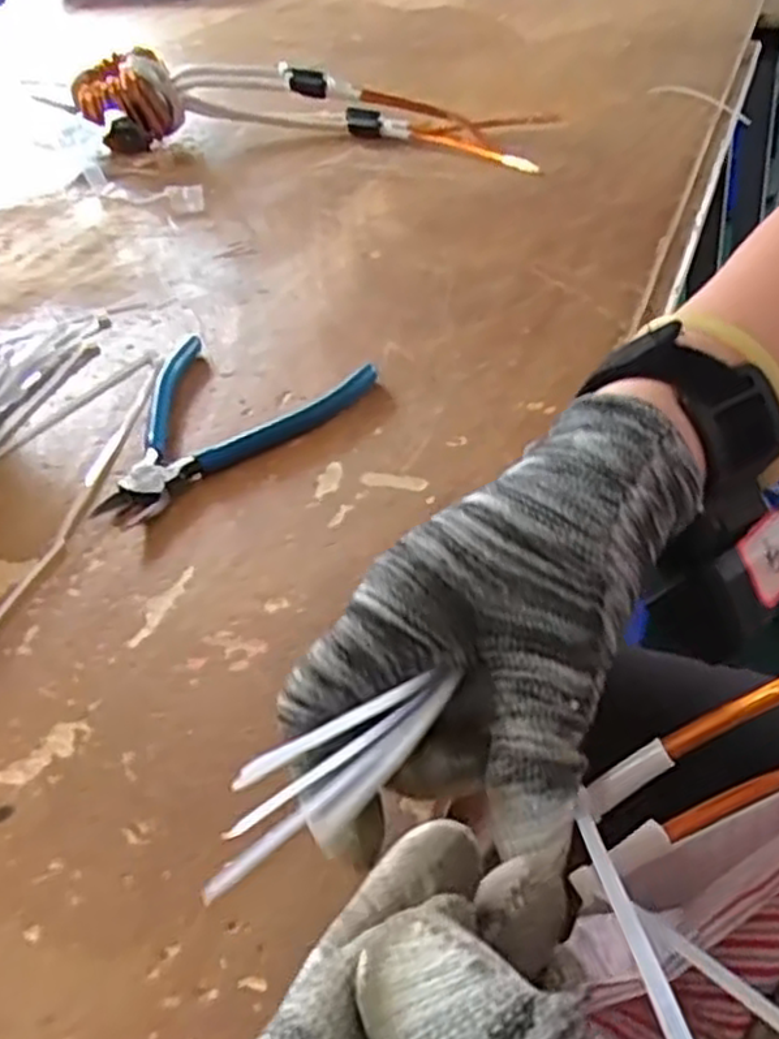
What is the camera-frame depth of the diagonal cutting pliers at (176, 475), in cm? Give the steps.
Edges: (93, 515), (368, 363)
Actual span across the line of sight ≈ 16.1 cm
Span in pixels = sqrt((368 - 93)^2 + (515 - 363)^2) = 314 px
Focal length ≈ 860 px
Distance = focal length * actual span / span in pixels = 860 * 16.1 / 314 = 44.1 cm
